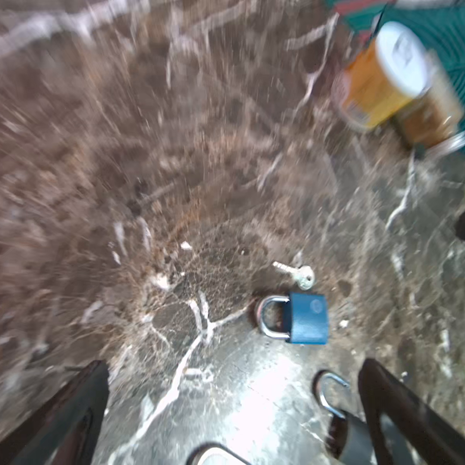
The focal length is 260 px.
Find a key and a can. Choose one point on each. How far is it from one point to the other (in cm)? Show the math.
Key: pixel (304, 276), depth ≈ 23.2 cm
Can: pixel (384, 80), depth ≈ 25.5 cm
Difference across the image ≈ 19.5 cm
Depth difference = 25.5 - 23.2 = 2.3 cm
Straight-line distance = √(difference across the image² + depth difference²) = √(19.5² + 2.3²) = 19.6 cm
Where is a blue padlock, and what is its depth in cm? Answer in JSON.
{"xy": [304, 312], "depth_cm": 20.9}
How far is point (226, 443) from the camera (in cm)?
17.9
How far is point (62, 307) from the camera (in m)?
0.166
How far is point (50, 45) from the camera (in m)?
0.204
